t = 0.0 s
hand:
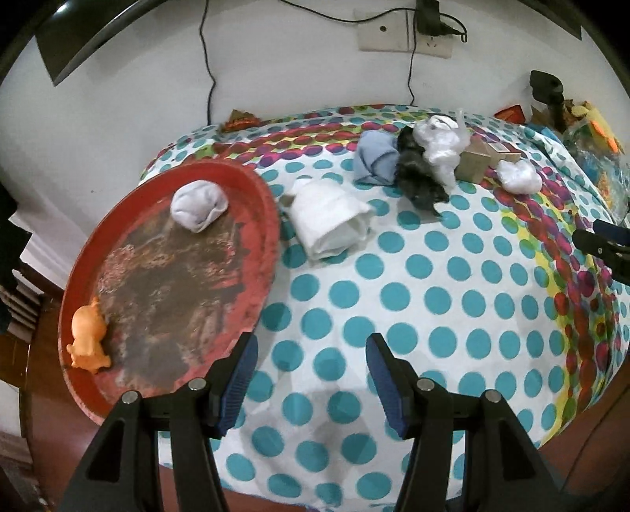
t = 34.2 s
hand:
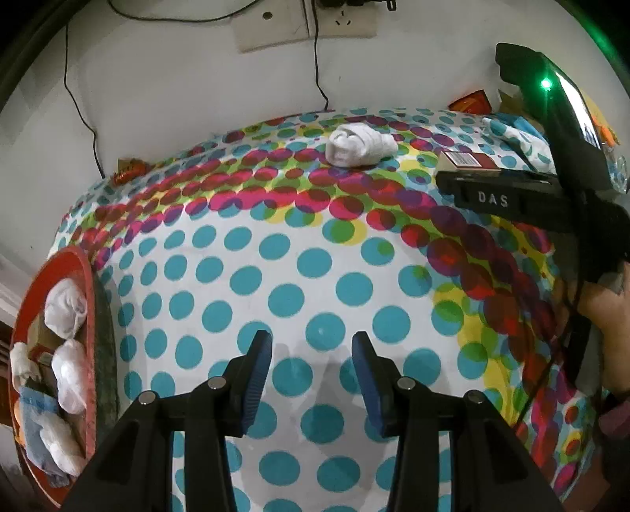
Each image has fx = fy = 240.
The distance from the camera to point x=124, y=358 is 14.8 centimeters.
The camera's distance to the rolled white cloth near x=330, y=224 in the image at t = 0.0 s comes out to 17.2 centimeters.
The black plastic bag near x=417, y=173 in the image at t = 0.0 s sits 20.5 centimeters from the camera.
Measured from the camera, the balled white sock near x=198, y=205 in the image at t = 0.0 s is 22.6 centimeters away.
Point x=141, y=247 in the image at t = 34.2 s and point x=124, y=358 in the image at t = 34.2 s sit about 11.3 centimeters from each other.
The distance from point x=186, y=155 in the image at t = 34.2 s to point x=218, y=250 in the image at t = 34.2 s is 19.9 centimeters.
